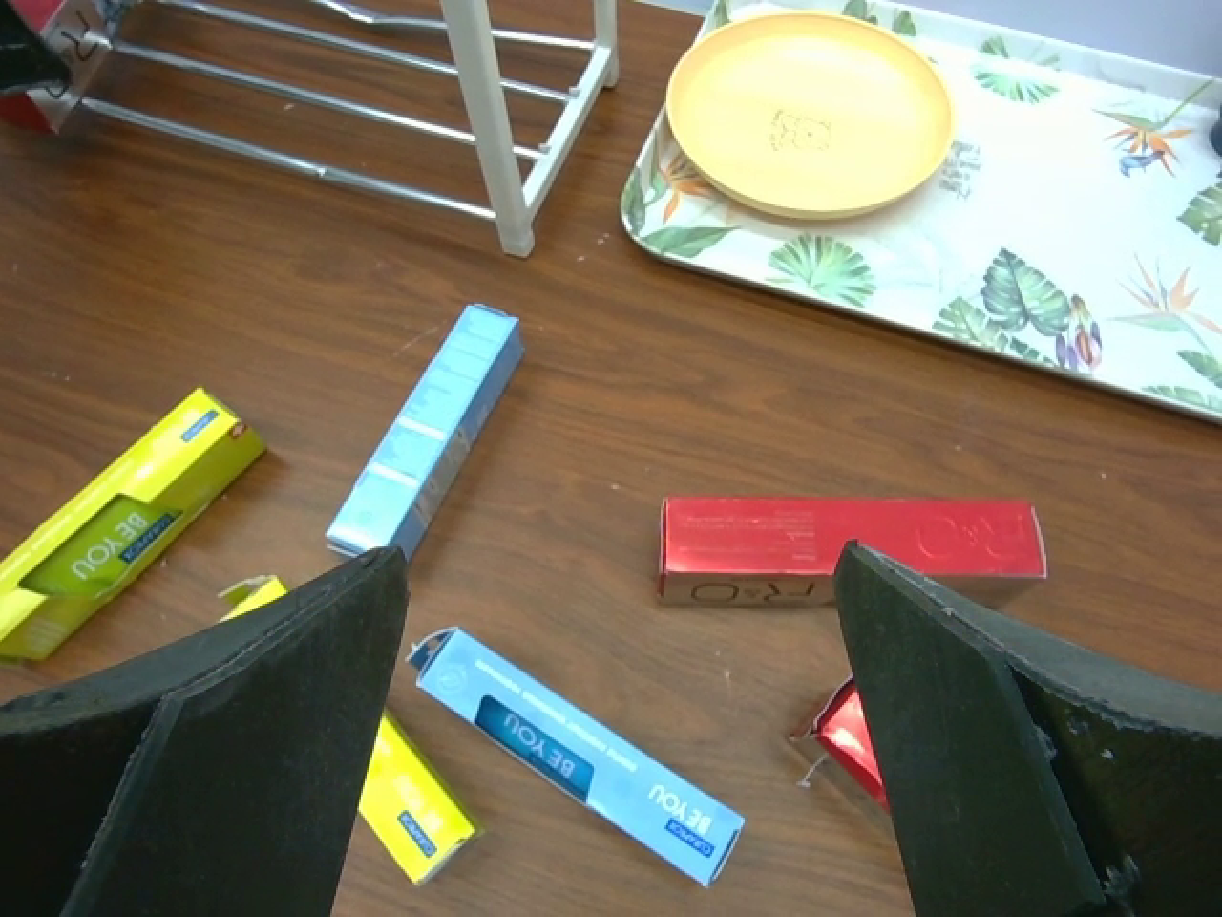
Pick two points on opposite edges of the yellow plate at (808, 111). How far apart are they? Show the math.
Real size ≈ 20.1 cm
Opposite edges: (665, 115), (951, 115)
Size in pixels = 951 − 665 = 286 px
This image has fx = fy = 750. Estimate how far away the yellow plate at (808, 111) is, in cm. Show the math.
Distance from the camera = focal length × real size ÷ size in pixels = 750 × 20.1 ÷ 286 = 52.7 cm
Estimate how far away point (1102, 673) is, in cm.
8.3
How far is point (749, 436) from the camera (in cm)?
44.6
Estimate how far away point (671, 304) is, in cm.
48.6
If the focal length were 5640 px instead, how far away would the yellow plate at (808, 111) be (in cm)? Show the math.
Distance from the camera = focal length × real size ÷ size in pixels = 5640 × 20.1 ÷ 286 = 396.4 cm
